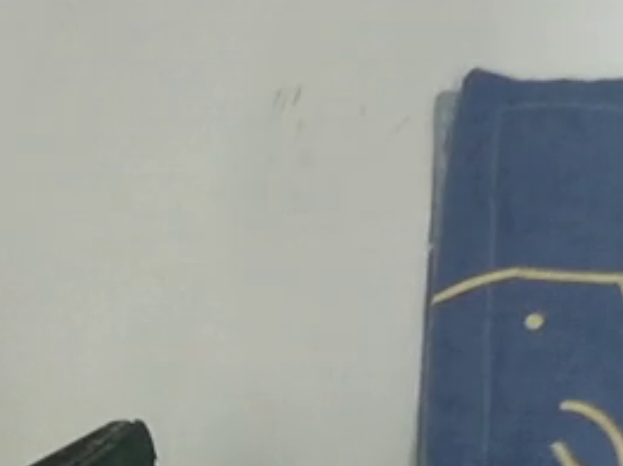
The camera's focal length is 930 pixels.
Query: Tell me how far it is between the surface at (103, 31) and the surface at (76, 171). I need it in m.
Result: around 0.088 m
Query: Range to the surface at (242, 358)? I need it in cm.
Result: around 35.9 cm
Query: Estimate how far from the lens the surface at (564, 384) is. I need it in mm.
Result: around 342 mm
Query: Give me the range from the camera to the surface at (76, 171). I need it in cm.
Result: around 41.6 cm
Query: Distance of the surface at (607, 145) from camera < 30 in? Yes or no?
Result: yes
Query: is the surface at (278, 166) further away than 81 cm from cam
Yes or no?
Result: no
